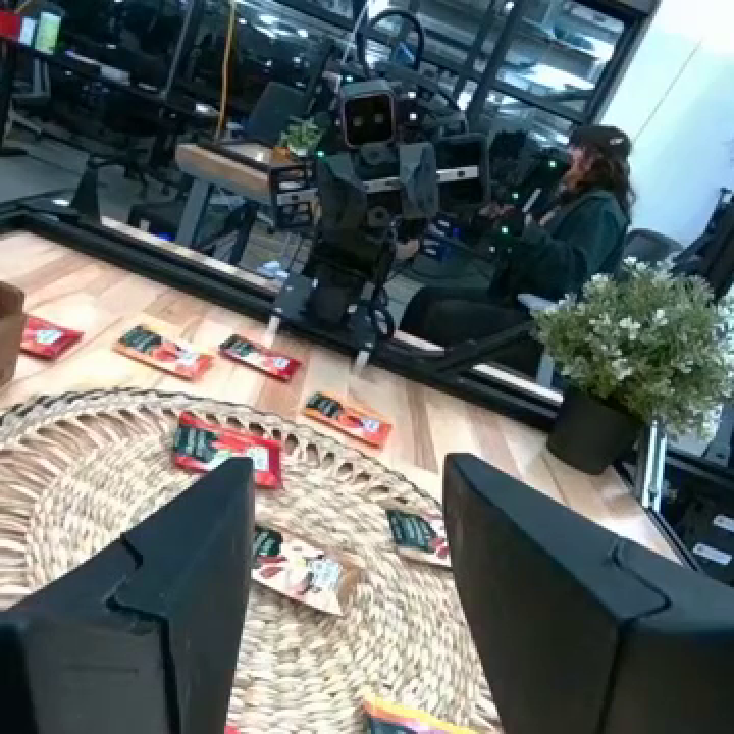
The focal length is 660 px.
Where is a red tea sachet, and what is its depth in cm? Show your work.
Location: (204, 445)
Endpoints: (174, 436), (280, 468)
Size in pixels = √((280 - 174)² + (468 - 436)²) = 111 px
Physical size ≈ 7.5 cm
Distance = focal length × physical size / size in pixels = 660 × 7.5 / 111 = 44.6 cm
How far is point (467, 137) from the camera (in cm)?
55.7
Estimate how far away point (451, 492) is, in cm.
10.1
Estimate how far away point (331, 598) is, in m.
0.353
